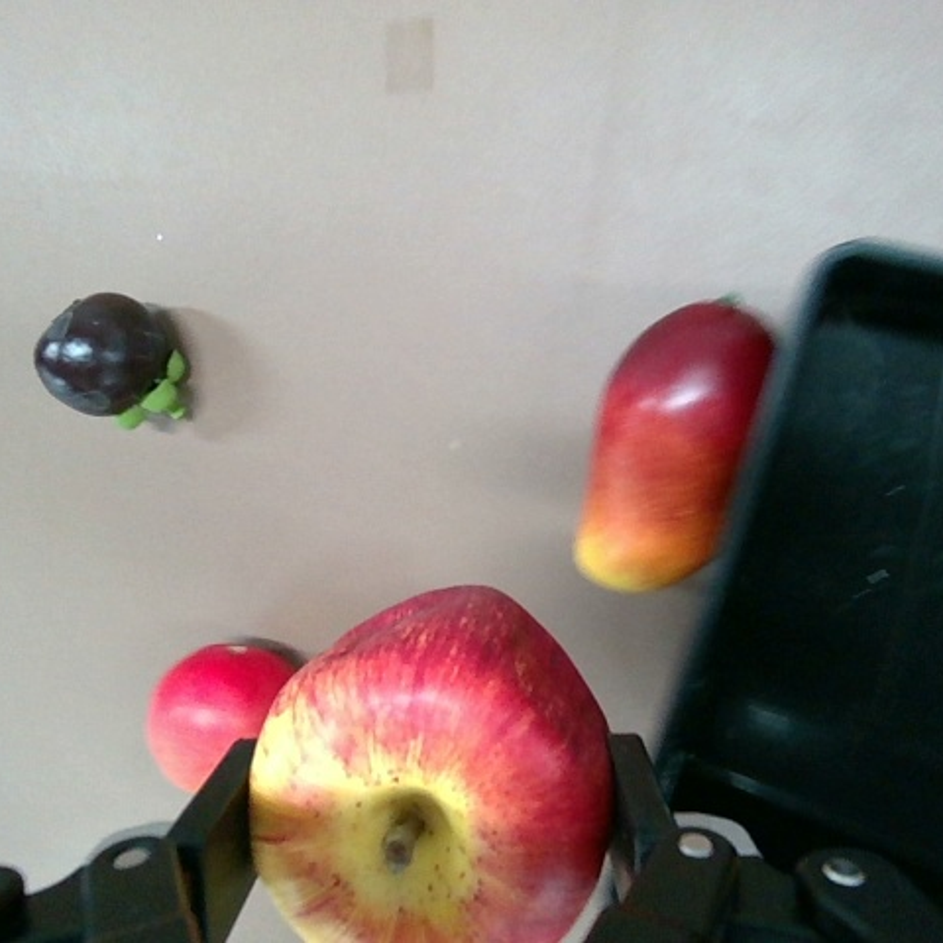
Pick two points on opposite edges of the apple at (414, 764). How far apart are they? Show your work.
Actual span ~ 6.5 cm
Opposite edges: (252, 764), (610, 764)
Span in the image = 610 - 252 = 358 px
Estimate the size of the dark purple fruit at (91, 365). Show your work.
Actual span ~ 6.1 cm
Opposite edges: (59, 398), (146, 310)
Span in the image = sqrt((146 - 59)**2 + (398 - 310)**2) = 124 px
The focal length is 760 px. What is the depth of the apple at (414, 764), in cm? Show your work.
Distance from the camera = focal length * actual span / span in the image = 760 * 6.5 / 358 = 13.8 cm
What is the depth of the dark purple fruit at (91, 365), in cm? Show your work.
Distance from the camera = focal length * actual span / span in the image = 760 * 6.1 / 124 = 37.4 cm
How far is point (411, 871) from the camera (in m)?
0.133
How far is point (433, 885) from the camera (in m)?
0.132
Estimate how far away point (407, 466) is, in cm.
37.3
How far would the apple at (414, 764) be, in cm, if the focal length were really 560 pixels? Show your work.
Distance from the camera = focal length * actual span / span in the image = 560 * 6.5 / 358 = 10.2 cm
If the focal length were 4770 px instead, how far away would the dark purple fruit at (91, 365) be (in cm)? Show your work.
Distance from the camera = focal length * actual span / span in the image = 4770 * 6.1 / 124 = 234.7 cm
